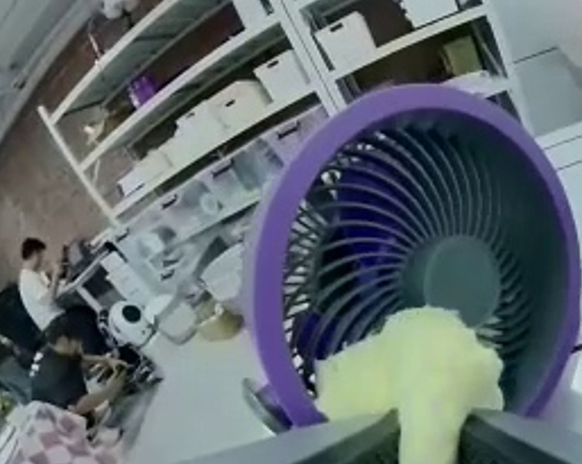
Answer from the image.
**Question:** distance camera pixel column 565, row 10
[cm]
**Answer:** Pixel column 565, row 10 sits about 123.8 centimeters away.

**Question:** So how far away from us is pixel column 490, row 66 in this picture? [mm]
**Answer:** Around 1842 millimeters.

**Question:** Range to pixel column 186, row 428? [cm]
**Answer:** Its depth is about 185.8 centimeters.

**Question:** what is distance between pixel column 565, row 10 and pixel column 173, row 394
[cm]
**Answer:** Roughly 329.3 centimeters.

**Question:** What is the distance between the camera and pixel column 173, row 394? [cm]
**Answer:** That's 222.2 centimeters.

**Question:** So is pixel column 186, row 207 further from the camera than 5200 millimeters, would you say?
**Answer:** no

